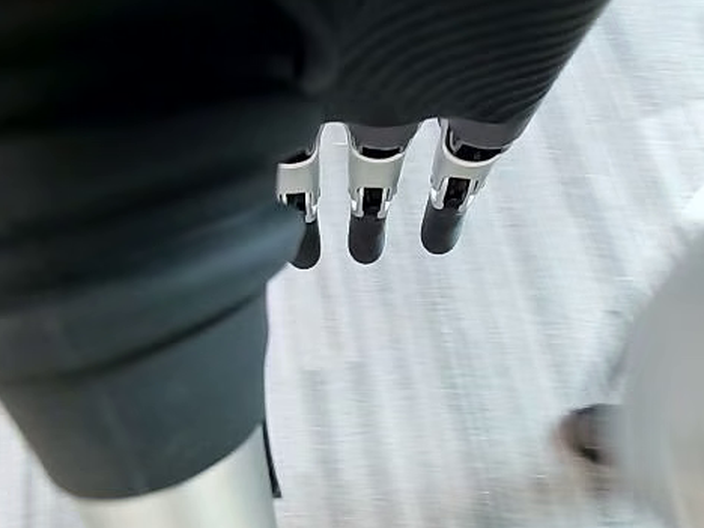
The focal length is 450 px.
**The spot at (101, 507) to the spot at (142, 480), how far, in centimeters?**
I'd say 0.8 cm.

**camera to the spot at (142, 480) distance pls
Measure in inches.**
The camera is 2.3 in from the spot at (142, 480).

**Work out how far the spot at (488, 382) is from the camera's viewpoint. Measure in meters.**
Close to 0.529 m.

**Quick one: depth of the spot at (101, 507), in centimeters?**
Around 6.1 cm.

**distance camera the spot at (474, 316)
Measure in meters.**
About 0.549 m from the camera.

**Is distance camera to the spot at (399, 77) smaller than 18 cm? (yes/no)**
yes

